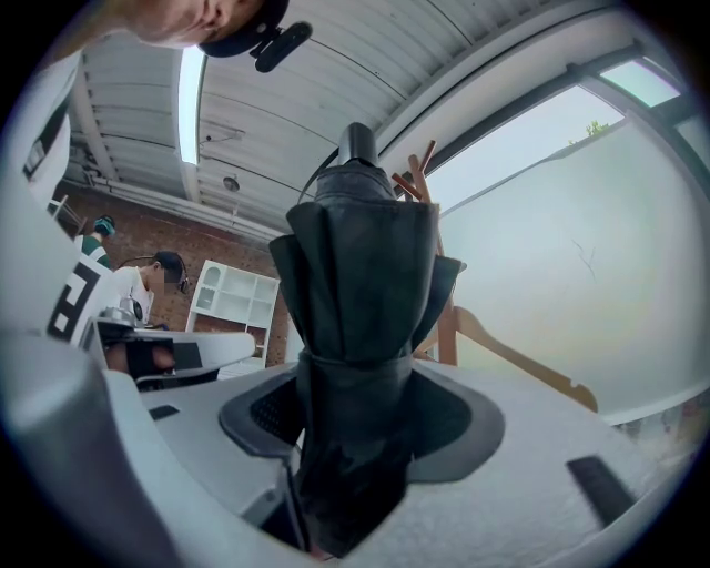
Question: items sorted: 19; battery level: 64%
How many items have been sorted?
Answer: 19 items

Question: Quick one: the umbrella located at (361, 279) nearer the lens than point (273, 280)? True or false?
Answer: True

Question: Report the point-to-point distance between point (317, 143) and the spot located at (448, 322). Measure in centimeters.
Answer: 183.4cm

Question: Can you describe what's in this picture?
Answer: A fisheye view shows a folded dark umbrella held upright by a gripper above a pale surface, with people, shelves and a large window in the room around it.

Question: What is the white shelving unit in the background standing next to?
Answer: The white shelving unit is next to a brick wall.

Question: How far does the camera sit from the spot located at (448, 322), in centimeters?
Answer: 25.0cm

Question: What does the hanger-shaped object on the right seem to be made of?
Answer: It seems to be made of wood.

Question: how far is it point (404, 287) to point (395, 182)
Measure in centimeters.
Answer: 165.8cm

